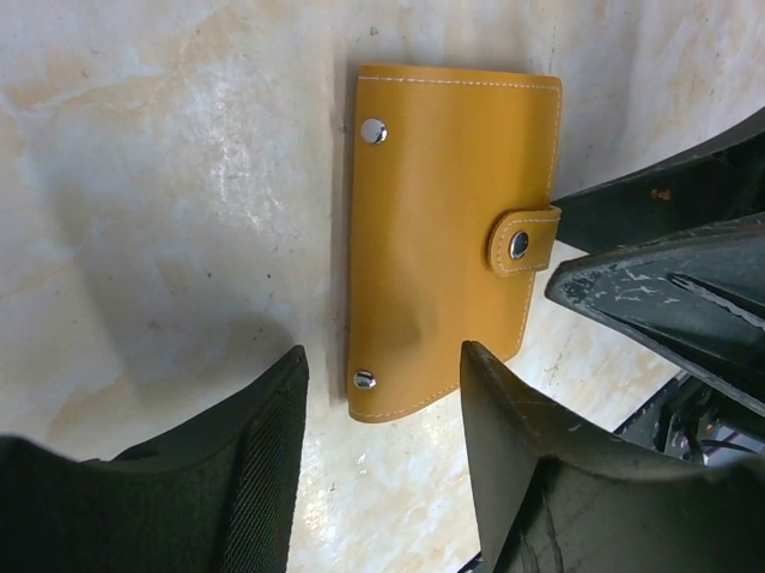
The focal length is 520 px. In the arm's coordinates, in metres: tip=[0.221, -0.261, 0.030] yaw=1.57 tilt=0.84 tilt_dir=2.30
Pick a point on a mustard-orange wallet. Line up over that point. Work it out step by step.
Mustard-orange wallet: at (454, 215)
Going straight down, the gripper lands at: (374, 347)
Gap right in the image ~ 0.026 m
Gap up in the image ~ 0.036 m
Image right, in the arm's axes = (cos(yaw), sin(yaw)) = (cos(1.57), sin(1.57)) = (0.001, 1.000)
Image up, in the arm's axes = (-sin(yaw), cos(yaw)) = (-1.000, 0.001)
Move = gap right * image right + gap up * image up = 0.026 * (0.001, 1.000) + 0.036 * (-1.000, 0.001) = (-0.036, 0.026) m
Goal = tip + move = (0.221, -0.261) + (-0.036, 0.026) = (0.185, -0.235) m
Distance to move = sqrt((-0.036)**2 + 0.026**2) = 0.044 m
Lined up to begin with (within 0.02 m)? 0.044 >= 0.02, so no
